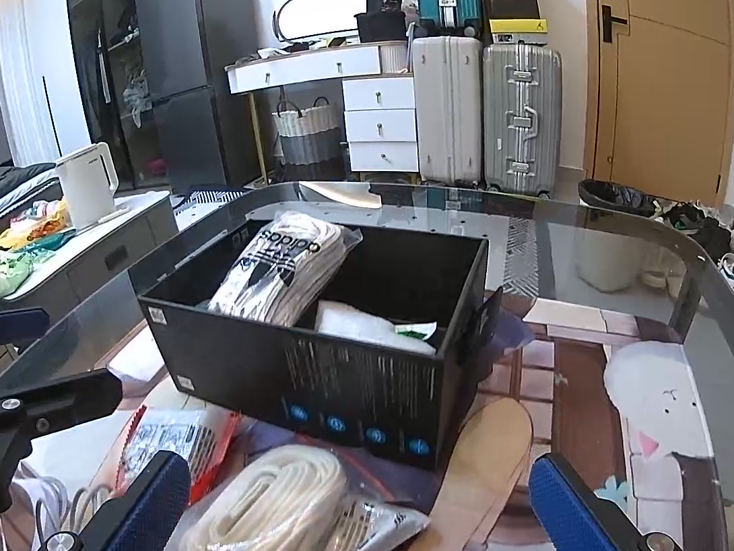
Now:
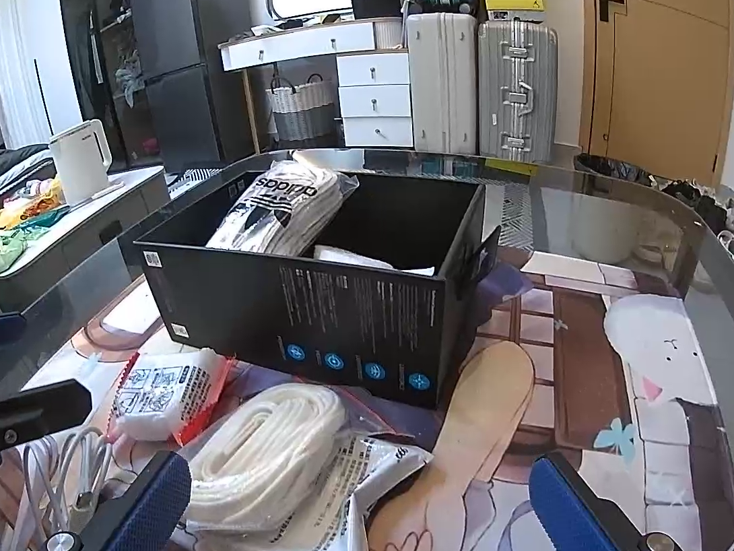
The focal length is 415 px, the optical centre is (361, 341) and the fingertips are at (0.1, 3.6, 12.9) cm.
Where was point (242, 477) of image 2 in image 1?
[247, 545]
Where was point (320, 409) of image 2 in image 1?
[323, 476]
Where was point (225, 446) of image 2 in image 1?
[232, 509]
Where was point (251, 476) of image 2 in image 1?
[255, 544]
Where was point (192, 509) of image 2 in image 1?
out of view
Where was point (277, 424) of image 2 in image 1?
[281, 490]
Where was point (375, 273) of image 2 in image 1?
[375, 349]
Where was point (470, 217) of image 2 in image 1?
[471, 281]
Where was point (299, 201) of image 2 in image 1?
[303, 258]
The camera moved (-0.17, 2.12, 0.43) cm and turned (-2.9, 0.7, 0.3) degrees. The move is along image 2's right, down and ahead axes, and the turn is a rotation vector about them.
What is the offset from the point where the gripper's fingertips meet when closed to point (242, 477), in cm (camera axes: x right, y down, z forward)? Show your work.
Same point in image 1: (247, 545)
Lens distortion: too large to triangulate
Estimated depth ~ 13.9 cm
Right of the camera ~ -4.3 cm
Down from the camera ~ 4.9 cm
Offset = (right, down, depth) - fingertips = (-4.3, 4.9, 13.9) - (0.1, 3.6, 12.9) = (-4.4, 1.3, 1.0) cm
Between the fingers? maybe
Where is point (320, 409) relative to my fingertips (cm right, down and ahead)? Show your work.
Same point in image 1: (323, 476)
Lens distortion: too large to triangulate
Estimated depth ~ 17.1 cm
Right of the camera = (x - centre x) * depth / focal length = (320 - 361) * 17.1 / 415 = -1.7 cm
Down from the camera = (y - centre y) * depth / focal length = (409 - 341) * 17.1 / 415 = 2.8 cm
Offset = (right, down, depth) - fingertips = (-1.7, 2.8, 17.1) - (0.1, 3.6, 12.9) = (-1.8, -0.8, 4.2) cm
Between the fingers? no
